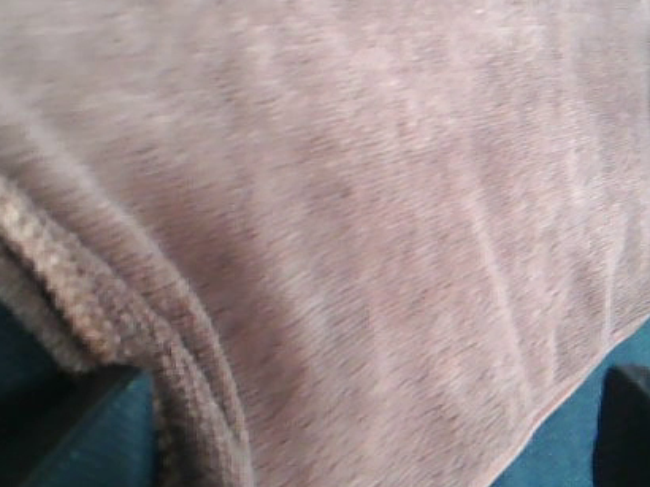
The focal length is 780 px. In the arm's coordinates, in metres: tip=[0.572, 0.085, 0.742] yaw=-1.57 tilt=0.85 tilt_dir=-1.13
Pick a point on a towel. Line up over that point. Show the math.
Towel: at (344, 159)
Going straight down, the gripper lands at: (269, 393)
Gap right in the image ≈ 0.021 m
Gap up in the image ≈ 0.042 m
Image right, in the arm's axes = (cos(yaw), sin(yaw)) = (cos(-1.57), sin(-1.57)) = (0.001, -1.000)
Image up, in the arm's axes = (-sin(yaw), cos(yaw)) = (1.000, 0.001)
Move = gap right × image right + gap up × image up = 0.021 × (0.001, -1.000) + 0.042 × (1.000, 0.001) = (0.042, -0.021) m
Goal = tip + move = (0.572, 0.085) + (0.042, -0.021) = (0.614, 0.064) m
Distance to move = √(0.042² + (-0.021)²) = 0.047 m
Lined up already (within 0.02 m)? 0.047 ≥ 0.02, so no
